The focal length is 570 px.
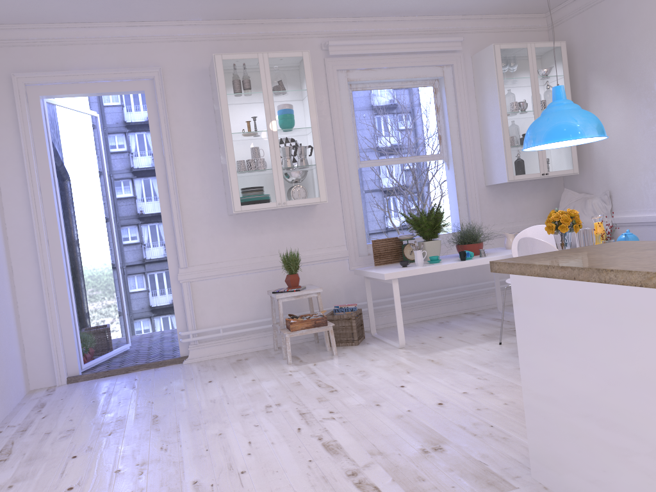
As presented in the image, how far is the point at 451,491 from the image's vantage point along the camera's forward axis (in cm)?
218

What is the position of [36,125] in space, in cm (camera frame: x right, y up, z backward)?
(-240, 99, -468)

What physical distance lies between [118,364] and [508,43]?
473cm

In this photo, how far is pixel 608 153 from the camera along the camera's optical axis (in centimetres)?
541

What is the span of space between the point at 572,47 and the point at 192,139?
3.84m

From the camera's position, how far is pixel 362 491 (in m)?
2.26

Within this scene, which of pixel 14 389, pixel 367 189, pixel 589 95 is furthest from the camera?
pixel 367 189

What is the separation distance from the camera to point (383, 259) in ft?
16.9

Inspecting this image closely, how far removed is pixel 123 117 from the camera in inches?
313

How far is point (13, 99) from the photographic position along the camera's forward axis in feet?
15.0

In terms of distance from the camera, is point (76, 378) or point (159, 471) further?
point (76, 378)

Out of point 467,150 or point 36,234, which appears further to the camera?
point 467,150

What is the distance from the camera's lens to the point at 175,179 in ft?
16.1

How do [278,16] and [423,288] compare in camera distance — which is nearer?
[278,16]

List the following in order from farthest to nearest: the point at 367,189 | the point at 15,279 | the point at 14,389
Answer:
the point at 367,189 → the point at 15,279 → the point at 14,389

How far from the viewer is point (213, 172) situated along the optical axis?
16.5ft

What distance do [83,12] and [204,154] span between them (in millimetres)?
1427

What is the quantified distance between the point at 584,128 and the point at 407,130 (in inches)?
86.8

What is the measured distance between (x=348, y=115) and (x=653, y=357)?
421 centimetres

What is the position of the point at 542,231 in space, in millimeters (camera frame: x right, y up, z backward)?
(1692, 114, -4487)

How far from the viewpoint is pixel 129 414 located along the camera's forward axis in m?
3.66

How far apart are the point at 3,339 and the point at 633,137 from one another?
5447 mm

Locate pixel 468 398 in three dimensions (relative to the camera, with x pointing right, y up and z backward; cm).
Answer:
(79, -85, -318)
